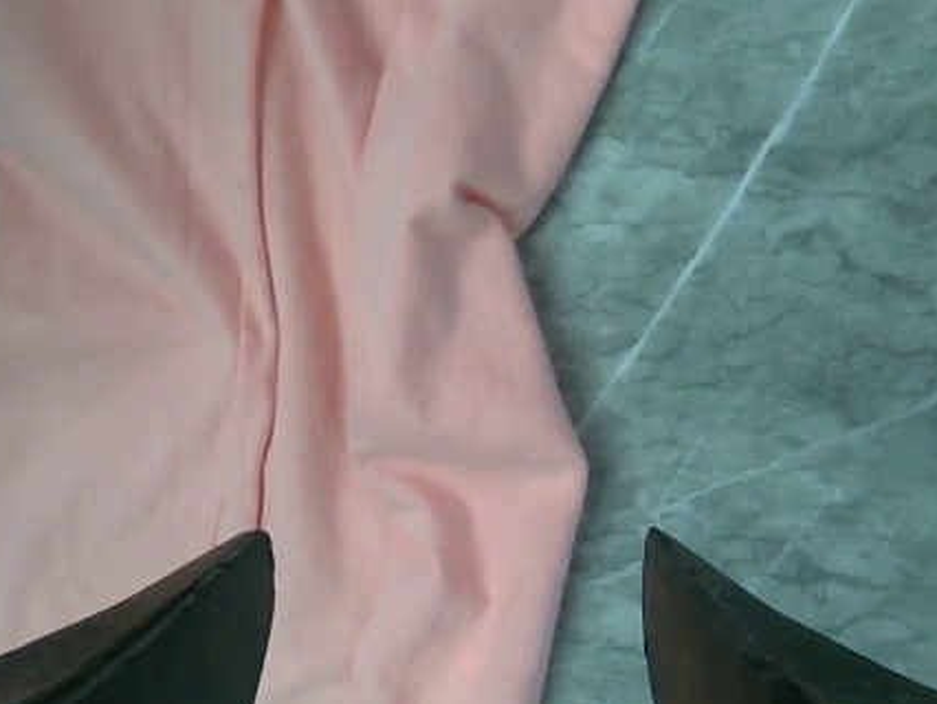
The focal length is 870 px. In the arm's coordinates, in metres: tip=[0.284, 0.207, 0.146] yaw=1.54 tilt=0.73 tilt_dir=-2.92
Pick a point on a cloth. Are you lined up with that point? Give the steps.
Cloth: pixel (234, 304)
Where the gripper would land, going straight down: (555, 444)
Error right in the image ≈ -0.111 m
Error up in the image ≈ 0.042 m
Image right, in the arm's axes = (cos(yaw), sin(yaw)) = (cos(1.54), sin(1.54)) = (0.031, 1.000)
Image up, in the arm's axes = (-sin(yaw), cos(yaw)) = (-1.000, 0.031)
Move = error right × image right + error up × image up = -0.111 × (0.031, 1.000) + 0.042 × (-1.000, 0.031) = (-0.045, -0.110) m
New position = tip + move = (0.284, 0.207) + (-0.045, -0.110) = (0.239, 0.097) m
Distance to move = √((-0.045)² + (-0.110)²) = 0.119 m
Lined up (within 0.02 m)? 0.119 ≥ 0.02, so no
